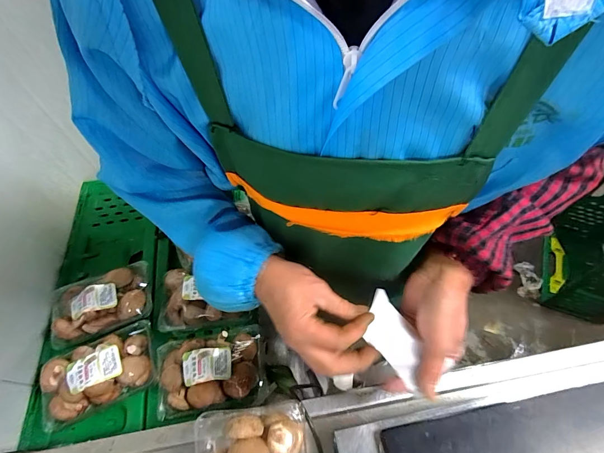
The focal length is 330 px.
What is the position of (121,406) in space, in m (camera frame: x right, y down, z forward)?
(-0.316, 0.315, 0.575)

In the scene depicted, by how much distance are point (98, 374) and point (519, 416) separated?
23.37 inches

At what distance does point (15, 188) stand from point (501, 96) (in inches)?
37.37

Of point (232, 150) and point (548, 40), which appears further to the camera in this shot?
point (232, 150)

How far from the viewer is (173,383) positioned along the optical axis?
1.757 ft

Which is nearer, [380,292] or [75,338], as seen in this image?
[380,292]

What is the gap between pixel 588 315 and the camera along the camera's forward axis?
1124 mm

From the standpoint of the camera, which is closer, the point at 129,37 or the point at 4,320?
the point at 129,37

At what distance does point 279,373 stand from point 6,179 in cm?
73.0

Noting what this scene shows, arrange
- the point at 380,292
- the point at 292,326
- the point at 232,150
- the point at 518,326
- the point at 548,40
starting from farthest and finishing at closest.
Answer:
the point at 518,326 → the point at 380,292 → the point at 292,326 → the point at 232,150 → the point at 548,40

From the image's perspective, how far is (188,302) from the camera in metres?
0.60

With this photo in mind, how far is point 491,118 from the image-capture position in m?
0.20

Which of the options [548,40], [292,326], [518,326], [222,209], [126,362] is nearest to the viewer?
[548,40]

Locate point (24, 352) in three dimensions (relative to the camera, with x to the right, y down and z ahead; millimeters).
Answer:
(-516, 233, 611)

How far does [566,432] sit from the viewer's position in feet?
1.10

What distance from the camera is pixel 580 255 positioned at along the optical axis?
138.5 centimetres

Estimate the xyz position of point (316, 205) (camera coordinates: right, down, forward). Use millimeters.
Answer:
(13, -18, 279)

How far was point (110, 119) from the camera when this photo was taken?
0.933ft

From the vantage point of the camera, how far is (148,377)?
22.32 inches

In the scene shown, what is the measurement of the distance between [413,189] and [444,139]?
4.3cm

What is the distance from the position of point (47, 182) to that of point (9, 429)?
54.5 cm

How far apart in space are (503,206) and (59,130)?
3.340 feet

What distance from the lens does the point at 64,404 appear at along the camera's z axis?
538 mm
